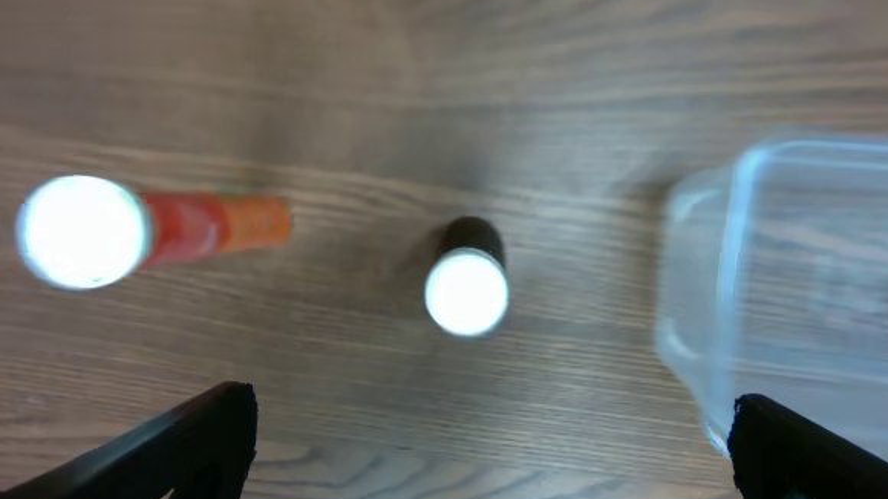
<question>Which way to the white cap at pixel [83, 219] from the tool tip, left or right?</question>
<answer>left</answer>
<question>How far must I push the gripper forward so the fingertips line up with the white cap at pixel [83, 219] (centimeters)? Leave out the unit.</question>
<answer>6.5</answer>
